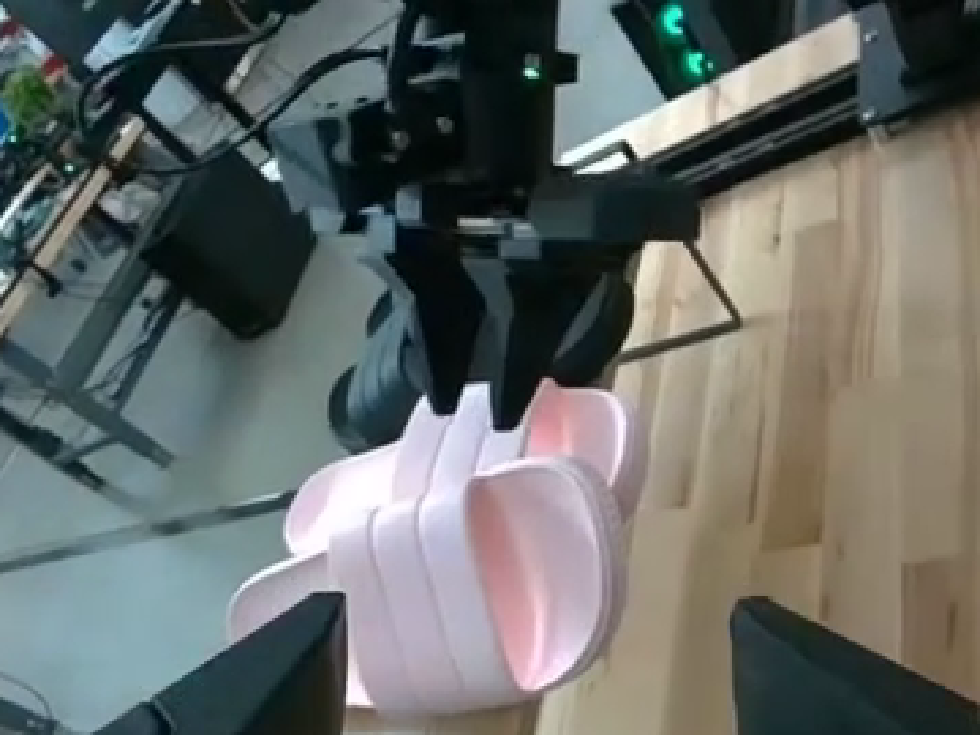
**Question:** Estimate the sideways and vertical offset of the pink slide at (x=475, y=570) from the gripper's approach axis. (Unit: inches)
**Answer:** left by 0.4 inches; down by 4.3 inches

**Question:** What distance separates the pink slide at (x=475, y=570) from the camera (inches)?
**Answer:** 15.1 inches

